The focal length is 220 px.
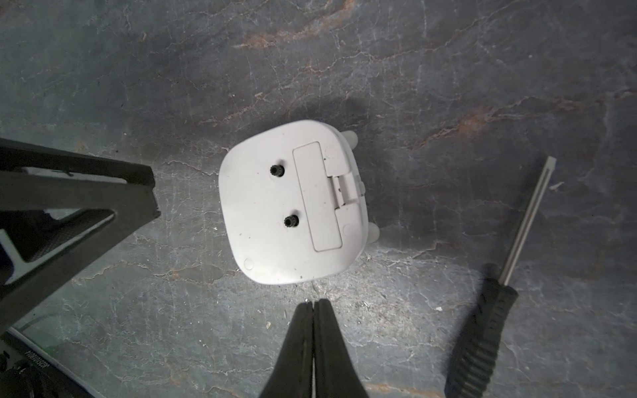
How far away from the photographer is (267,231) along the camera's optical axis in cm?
13.9

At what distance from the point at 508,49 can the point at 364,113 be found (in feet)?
0.288

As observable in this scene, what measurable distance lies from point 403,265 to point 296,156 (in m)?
0.099

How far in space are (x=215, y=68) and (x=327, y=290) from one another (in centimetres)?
19.6

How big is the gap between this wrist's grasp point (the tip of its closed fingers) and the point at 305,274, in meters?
0.039

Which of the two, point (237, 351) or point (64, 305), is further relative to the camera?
point (64, 305)

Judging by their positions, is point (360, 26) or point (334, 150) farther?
point (360, 26)

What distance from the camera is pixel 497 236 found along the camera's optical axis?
13.5cm

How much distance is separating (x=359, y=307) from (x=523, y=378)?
0.329ft

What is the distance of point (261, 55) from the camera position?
0.179m

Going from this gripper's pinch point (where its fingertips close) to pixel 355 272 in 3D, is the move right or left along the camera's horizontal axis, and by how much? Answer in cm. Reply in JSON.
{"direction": "right", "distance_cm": 3.0}

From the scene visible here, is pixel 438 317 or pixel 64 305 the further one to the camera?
pixel 64 305

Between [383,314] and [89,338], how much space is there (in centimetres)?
33.5

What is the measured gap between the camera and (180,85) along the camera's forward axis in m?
0.205

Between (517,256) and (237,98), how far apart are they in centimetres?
22.2

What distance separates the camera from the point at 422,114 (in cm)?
14.6

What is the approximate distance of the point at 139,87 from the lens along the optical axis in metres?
0.221

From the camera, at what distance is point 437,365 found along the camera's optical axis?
14.8cm

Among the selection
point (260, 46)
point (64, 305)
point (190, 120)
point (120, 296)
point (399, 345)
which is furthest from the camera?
point (64, 305)

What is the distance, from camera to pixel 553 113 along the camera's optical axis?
12.6 centimetres

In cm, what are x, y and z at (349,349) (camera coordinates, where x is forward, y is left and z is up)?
(6.7, -1.1, -4.4)

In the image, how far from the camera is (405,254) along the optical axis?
0.151 meters

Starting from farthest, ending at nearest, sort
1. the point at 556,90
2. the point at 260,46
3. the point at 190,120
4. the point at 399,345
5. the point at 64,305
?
1. the point at 64,305
2. the point at 190,120
3. the point at 260,46
4. the point at 399,345
5. the point at 556,90

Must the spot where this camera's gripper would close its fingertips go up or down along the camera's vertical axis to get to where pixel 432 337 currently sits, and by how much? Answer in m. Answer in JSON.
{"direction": "down", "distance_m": 0.039}

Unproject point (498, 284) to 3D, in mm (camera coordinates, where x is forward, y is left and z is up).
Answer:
(134, -111, -52)

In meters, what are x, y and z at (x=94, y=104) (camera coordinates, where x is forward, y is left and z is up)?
(0.242, 0.239, 0.089)

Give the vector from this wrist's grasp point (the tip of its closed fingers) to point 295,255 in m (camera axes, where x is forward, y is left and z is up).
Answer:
(0.039, 0.011, 0.015)
